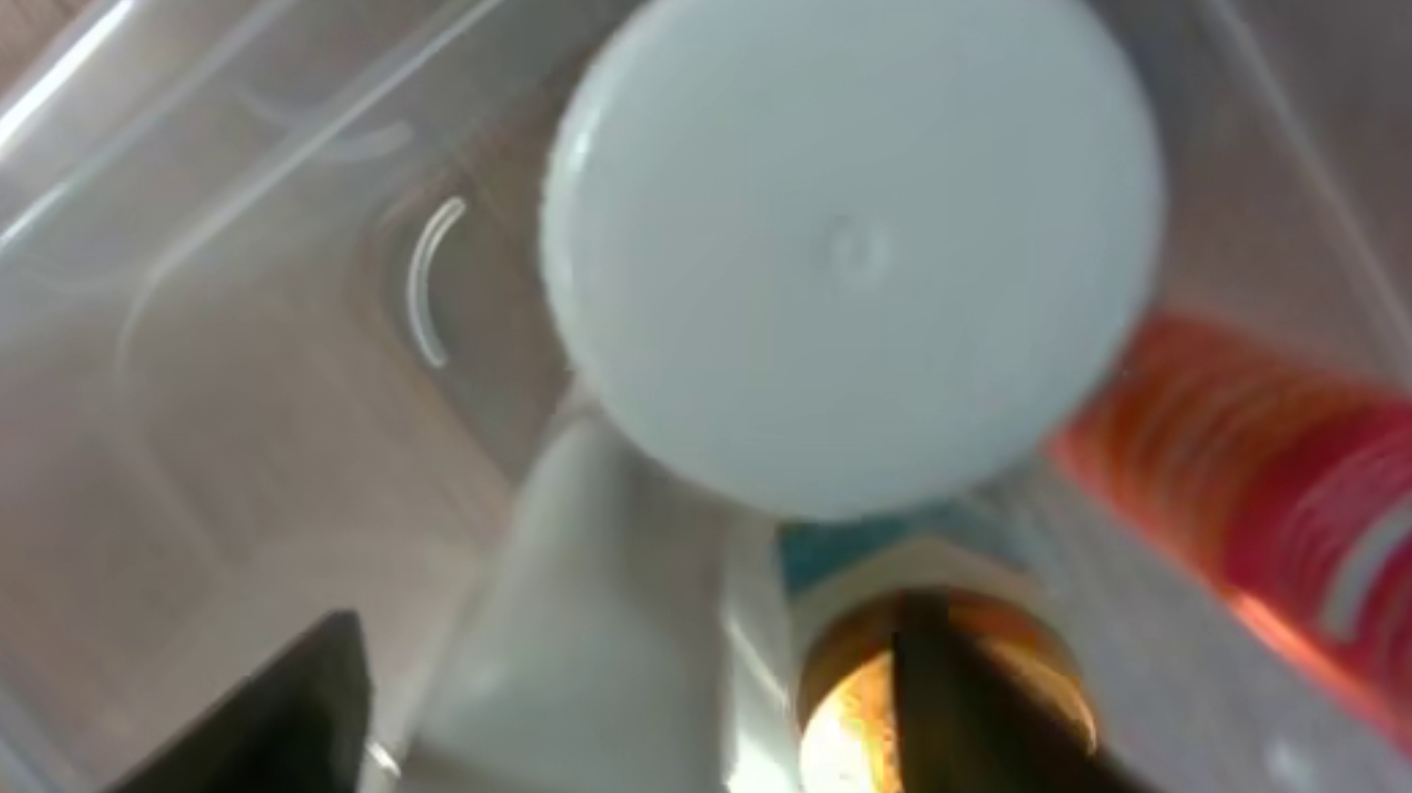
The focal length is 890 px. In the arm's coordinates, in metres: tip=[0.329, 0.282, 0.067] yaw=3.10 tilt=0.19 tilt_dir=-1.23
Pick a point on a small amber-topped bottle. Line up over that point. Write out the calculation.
Small amber-topped bottle: pixel (849, 739)
Where the gripper would land: (622, 416)
Gap right in the image: about 0.033 m
Gap up in the image: about -0.025 m
Image right, in the arm's axes = (cos(yaw), sin(yaw)) = (cos(3.10), sin(3.10)) = (-0.999, 0.042)
Image up, in the arm's axes = (-sin(yaw), cos(yaw)) = (-0.042, -0.999)
Move = gap right * image right + gap up * image up = 0.033 * (-0.999, 0.042) + (-0.025) * (-0.042, -0.999) = (-0.032, 0.026) m
Target = tip + move = (0.329, 0.282) + (-0.032, 0.026) = (0.297, 0.308) m
Distance to move = sqrt((-0.032)^2 + 0.026^2) = 0.041 m
Lined up before moving (within 0.02 m)? 0.041 >= 0.02, so no
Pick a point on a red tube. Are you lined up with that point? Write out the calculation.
Red tube: pixel (1282, 502)
Where the gripper would land: (622, 416)
Gap right in the image: about 0.064 m
Gap up in the image: about 0.023 m, after correcting for the viewing angle (in raw pixels, the point is below the landing spot)
Image right, in the arm's axes = (cos(yaw), sin(yaw)) = (cos(3.10), sin(3.10)) = (-0.999, 0.042)
Image up, in the arm's axes = (-sin(yaw), cos(yaw)) = (-0.042, -0.999)
Move = gap right * image right + gap up * image up = 0.064 * (-0.999, 0.042) + 0.023 * (-0.042, -0.999) = (-0.065, -0.020) m
Target = tip + move = (0.329, 0.282) + (-0.065, -0.020) = (0.264, 0.262) m
Distance to move = sqrt((-0.065)^2 + (-0.020)^2) = 0.068 m
Lined up (within 0.02 m)? 0.068 >= 0.02, so no
